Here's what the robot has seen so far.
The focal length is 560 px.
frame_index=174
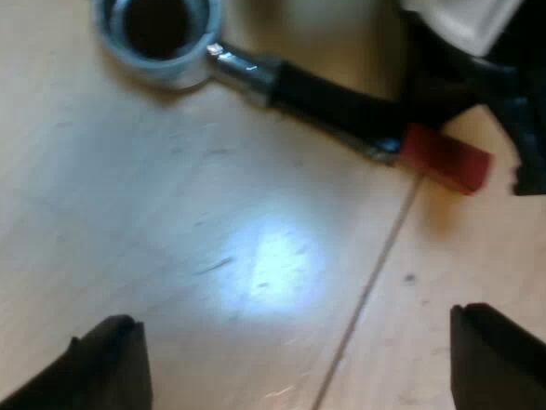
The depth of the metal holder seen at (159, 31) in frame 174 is 11.5 in.
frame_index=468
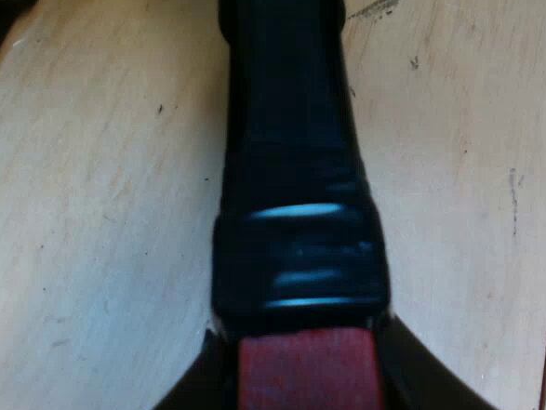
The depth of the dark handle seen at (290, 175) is 3.6 in.
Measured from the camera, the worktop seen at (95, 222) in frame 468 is 9.0 in away.
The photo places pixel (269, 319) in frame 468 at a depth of 3.2 in.
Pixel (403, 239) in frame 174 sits 11.7 in from the camera.
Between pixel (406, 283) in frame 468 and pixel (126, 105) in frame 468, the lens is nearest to pixel (406, 283) in frame 468.
